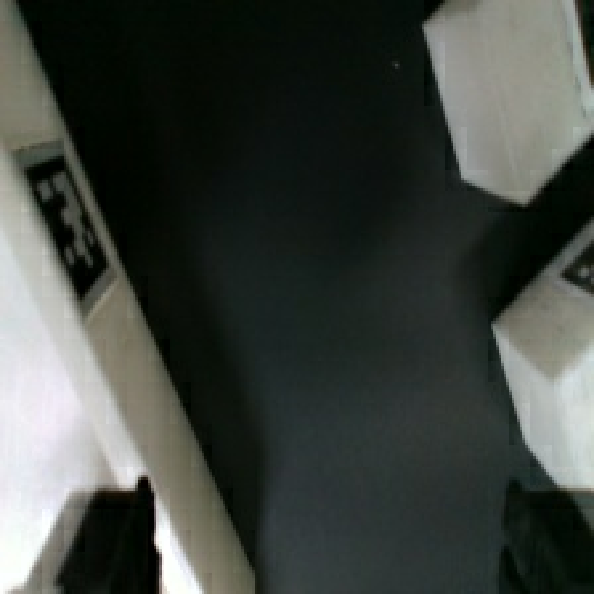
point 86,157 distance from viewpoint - 4.5 inches
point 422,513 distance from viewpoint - 5.7 inches
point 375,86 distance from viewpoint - 4.8 inches
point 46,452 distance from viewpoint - 4.9 inches
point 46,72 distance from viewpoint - 4.4 inches
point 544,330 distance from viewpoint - 4.7 inches
